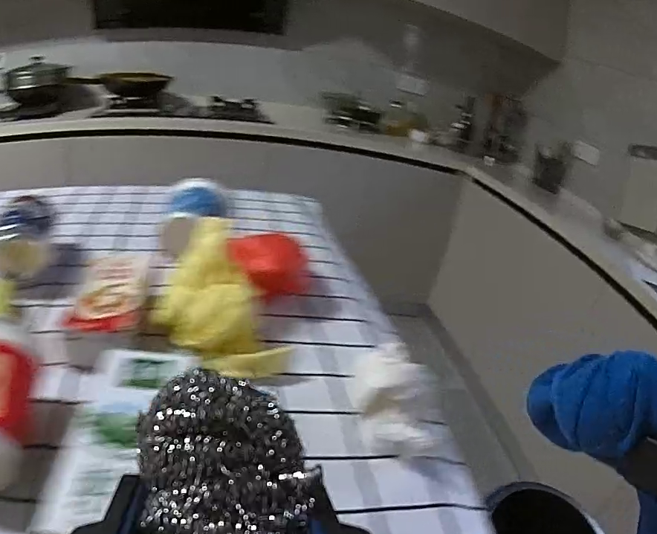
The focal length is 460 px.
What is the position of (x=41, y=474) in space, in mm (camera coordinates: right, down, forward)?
(-139, 98, 172)

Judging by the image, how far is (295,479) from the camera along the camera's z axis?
8.8 cm

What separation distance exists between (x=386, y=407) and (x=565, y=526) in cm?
45.0

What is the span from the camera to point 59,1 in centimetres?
149.9

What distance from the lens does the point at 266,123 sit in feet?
5.35

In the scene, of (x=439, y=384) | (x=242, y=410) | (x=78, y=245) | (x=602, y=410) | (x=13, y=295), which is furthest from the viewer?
(x=439, y=384)

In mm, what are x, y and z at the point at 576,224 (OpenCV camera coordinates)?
(827, -182, 1349)

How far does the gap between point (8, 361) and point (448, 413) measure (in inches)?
61.15

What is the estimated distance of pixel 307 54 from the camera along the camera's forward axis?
1.91 m

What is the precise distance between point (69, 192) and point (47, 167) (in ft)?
3.61

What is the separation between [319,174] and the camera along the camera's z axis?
1674 mm

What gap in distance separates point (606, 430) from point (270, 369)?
204 mm

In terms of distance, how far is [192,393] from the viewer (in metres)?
0.09

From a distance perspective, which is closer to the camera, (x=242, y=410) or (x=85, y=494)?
(x=242, y=410)

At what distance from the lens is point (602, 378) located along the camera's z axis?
5.07 inches

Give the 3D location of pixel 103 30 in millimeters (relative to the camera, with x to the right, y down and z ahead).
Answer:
(-871, -1099, 1626)

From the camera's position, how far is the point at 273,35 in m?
1.82

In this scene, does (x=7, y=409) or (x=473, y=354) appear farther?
(x=473, y=354)

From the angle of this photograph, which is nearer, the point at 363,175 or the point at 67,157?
the point at 67,157

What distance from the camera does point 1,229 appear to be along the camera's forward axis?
29.6cm

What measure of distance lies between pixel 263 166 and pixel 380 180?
44.6 centimetres

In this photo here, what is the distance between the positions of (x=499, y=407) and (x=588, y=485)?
0.50m

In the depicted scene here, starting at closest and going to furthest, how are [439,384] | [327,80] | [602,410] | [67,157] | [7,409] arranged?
[602,410]
[7,409]
[67,157]
[439,384]
[327,80]
